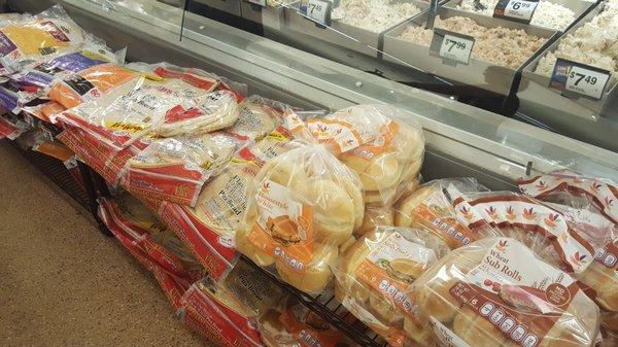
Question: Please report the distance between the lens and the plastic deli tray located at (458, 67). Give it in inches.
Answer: approximately 50.7 inches

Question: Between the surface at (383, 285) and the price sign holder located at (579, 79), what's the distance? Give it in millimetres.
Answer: approximately 462 millimetres

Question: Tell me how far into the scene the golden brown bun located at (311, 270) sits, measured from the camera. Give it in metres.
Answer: approximately 1.079 metres

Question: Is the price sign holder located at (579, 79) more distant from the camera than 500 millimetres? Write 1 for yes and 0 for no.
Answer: 1

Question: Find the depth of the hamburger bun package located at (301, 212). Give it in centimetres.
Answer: approximately 108.0 centimetres

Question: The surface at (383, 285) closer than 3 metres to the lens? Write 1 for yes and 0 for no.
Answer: 1

